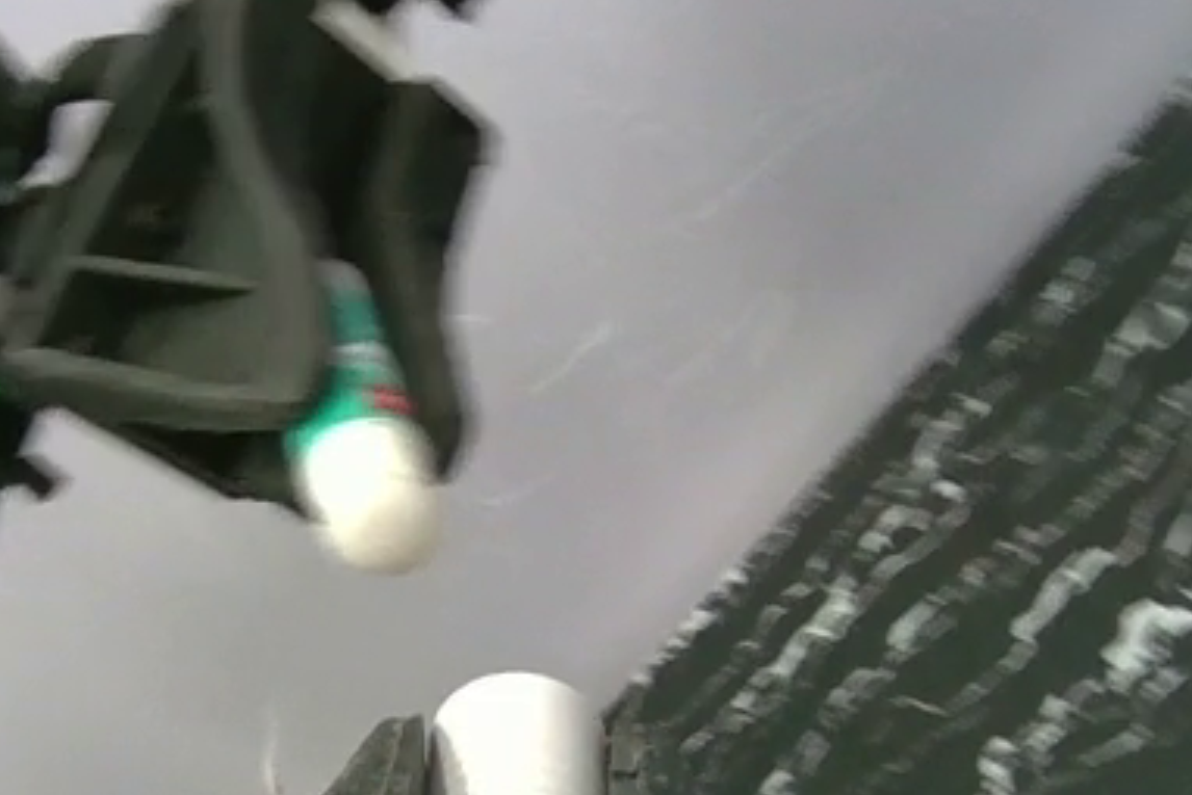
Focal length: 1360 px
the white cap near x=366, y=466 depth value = 201 mm
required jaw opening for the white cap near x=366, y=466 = 21 mm
